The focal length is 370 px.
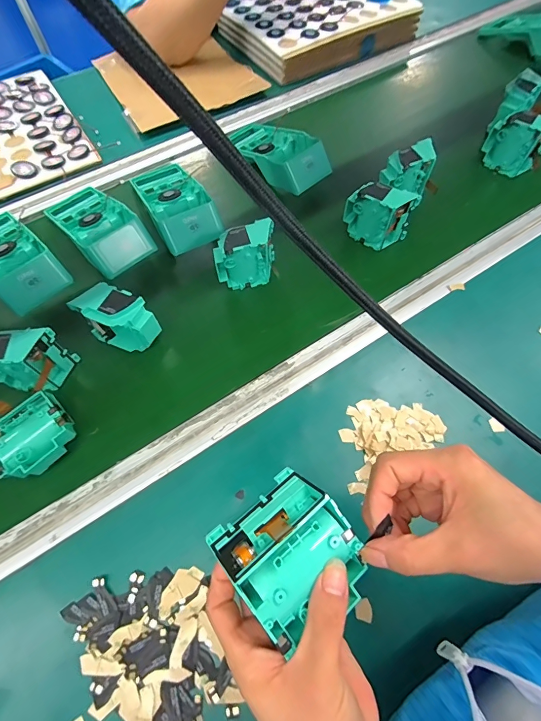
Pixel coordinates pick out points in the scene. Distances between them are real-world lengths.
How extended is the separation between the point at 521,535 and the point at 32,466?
400 mm

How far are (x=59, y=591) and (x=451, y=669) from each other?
0.32 m

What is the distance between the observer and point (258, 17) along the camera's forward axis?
2.299 feet

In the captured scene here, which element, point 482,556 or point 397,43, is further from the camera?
point 397,43

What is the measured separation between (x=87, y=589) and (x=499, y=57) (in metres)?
1.11

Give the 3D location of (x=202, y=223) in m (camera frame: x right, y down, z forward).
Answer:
(-0.089, -0.179, 0.486)

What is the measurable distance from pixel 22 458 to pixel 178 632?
217 millimetres

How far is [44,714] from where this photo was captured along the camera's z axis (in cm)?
30.1

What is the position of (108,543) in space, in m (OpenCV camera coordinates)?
(-0.152, 0.172, 0.350)

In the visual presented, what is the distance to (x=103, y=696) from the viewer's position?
301 millimetres

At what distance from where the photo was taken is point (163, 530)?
0.36m

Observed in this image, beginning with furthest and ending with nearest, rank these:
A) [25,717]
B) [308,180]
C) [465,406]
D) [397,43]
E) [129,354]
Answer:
[397,43], [308,180], [129,354], [465,406], [25,717]

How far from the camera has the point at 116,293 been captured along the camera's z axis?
1.313 feet

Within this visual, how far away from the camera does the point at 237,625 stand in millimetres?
225

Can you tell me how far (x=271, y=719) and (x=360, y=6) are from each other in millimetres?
1006

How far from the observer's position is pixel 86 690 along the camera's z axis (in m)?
0.31

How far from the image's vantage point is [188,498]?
14.62 inches

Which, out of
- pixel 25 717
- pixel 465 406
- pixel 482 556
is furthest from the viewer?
pixel 465 406

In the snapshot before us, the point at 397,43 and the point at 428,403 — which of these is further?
the point at 397,43

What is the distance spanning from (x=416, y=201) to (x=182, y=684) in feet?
1.80

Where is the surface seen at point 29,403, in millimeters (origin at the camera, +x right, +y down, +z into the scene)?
(-247, 44, 383)

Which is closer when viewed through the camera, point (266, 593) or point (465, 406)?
point (266, 593)

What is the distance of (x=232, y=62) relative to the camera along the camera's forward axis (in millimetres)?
713
